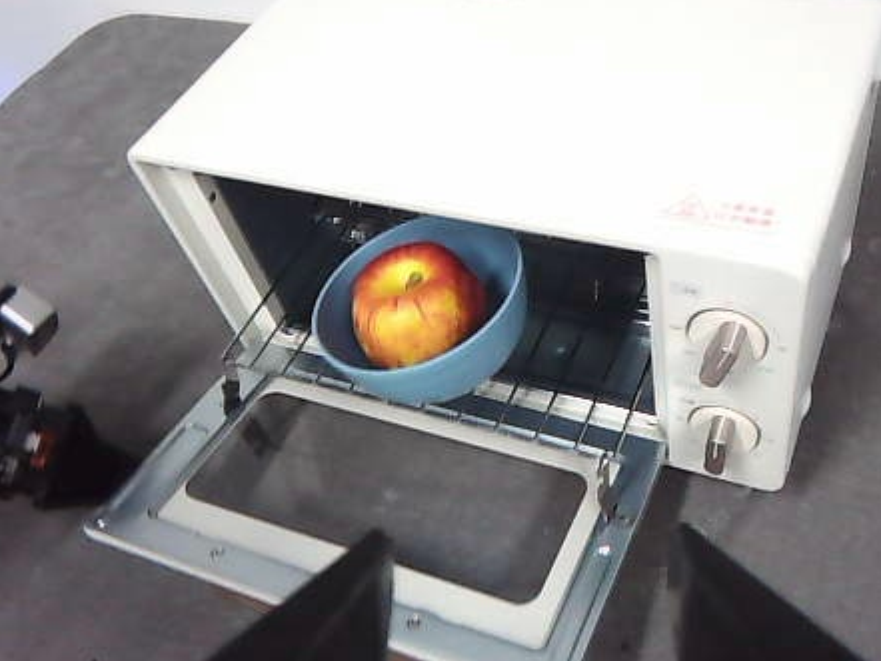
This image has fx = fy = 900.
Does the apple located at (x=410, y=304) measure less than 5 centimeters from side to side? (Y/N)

N

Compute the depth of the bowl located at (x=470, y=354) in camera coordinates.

~44 centimeters

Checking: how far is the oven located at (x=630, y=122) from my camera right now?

~44 centimeters

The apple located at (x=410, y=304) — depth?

~46 centimeters

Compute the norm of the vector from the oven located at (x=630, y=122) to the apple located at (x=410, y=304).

~14 centimeters

